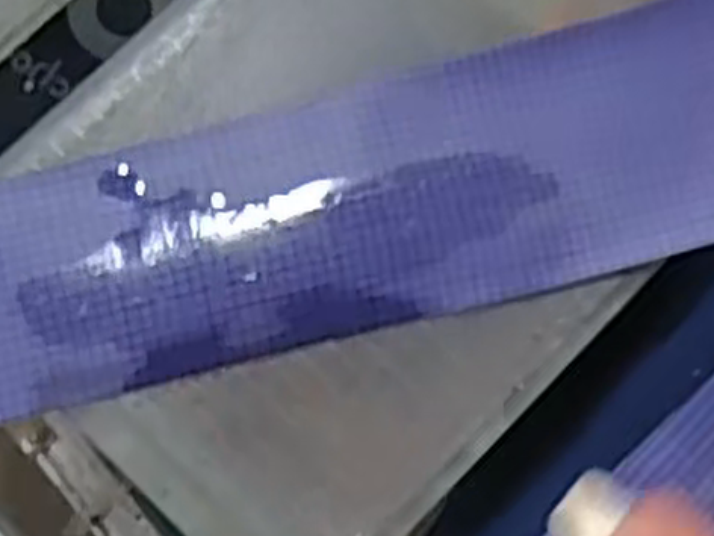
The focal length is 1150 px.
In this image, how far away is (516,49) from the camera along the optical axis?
0.442 meters

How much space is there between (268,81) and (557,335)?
139 mm

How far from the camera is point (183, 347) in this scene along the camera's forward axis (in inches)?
15.53

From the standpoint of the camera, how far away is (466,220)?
419 millimetres

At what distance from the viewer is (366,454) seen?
397 mm

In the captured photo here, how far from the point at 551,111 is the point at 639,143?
1.35 inches

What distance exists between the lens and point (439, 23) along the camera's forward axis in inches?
17.40

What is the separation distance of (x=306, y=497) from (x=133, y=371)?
7.3 centimetres

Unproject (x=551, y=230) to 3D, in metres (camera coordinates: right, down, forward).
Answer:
(0.070, -0.012, 0.424)

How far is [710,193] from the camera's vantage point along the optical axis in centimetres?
43.2

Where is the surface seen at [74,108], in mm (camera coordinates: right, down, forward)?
(-100, -55, 412)

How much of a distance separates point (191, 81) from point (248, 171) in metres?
0.039

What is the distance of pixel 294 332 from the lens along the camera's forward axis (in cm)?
40.2

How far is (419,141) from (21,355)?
0.160 meters

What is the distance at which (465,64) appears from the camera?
43.7 centimetres

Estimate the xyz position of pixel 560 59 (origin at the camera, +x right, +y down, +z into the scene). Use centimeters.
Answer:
(7.5, -7.6, 44.3)

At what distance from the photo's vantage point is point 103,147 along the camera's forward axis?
16.13 inches
